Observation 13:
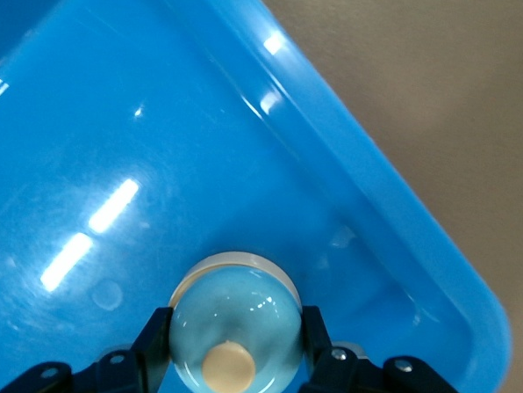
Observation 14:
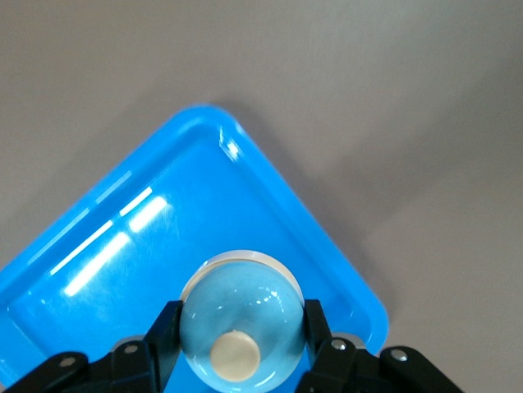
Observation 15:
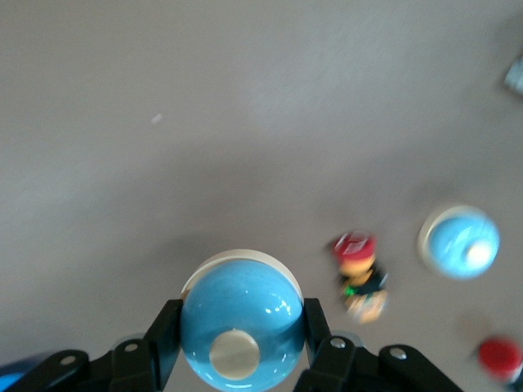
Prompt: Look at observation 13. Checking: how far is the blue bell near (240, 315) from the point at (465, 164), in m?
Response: 0.119

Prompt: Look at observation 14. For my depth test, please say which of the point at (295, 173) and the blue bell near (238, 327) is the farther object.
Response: point at (295, 173)

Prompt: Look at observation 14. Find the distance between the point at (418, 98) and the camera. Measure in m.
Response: 0.269

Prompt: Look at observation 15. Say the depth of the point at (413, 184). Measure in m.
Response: 0.300

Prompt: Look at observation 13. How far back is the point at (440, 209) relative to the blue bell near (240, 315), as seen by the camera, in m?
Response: 0.025

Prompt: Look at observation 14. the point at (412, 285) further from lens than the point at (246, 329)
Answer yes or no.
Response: yes

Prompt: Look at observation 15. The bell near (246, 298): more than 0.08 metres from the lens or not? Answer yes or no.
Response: yes

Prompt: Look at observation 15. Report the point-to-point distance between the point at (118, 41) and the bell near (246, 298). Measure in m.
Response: 0.256

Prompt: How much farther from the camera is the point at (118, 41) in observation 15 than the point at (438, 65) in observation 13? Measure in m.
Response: 0.125

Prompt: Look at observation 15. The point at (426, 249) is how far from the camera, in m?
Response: 0.305

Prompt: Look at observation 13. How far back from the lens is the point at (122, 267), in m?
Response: 0.163

